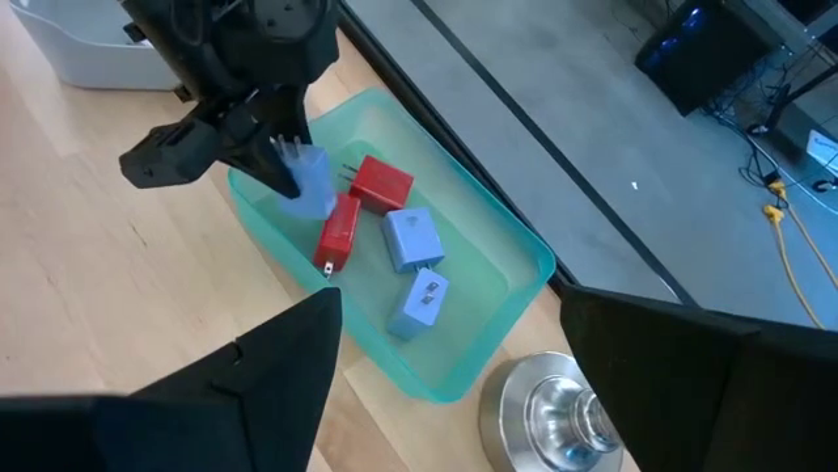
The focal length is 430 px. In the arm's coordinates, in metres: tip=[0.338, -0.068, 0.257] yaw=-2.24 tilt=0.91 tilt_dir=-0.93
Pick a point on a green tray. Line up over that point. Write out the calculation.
Green tray: at (525, 262)
Going straight down, the gripper lands at: (321, 415)
Error right in the picture ≈ 0.184 m
Error up in the picture ≈ 0.147 m
Picture right, in the arm's axes = (cos(yaw), sin(yaw)) = (cos(-2.24), sin(-2.24)) = (-0.620, -0.784)
Picture up, in the arm's axes = (-sin(yaw), cos(yaw)) = (0.784, -0.620)
Move = error right × picture right + error up × picture up = 0.184 × (-0.620, -0.784) + 0.147 × (0.784, -0.620) = (0.001, -0.235) m
New position = tip + move = (0.338, -0.068) + (0.001, -0.235) = (0.339, -0.303) m
Distance to move = √(0.001² + (-0.235)²) = 0.235 m
Lined up before moving (within 0.02 m)? 0.235 ≥ 0.02, so no
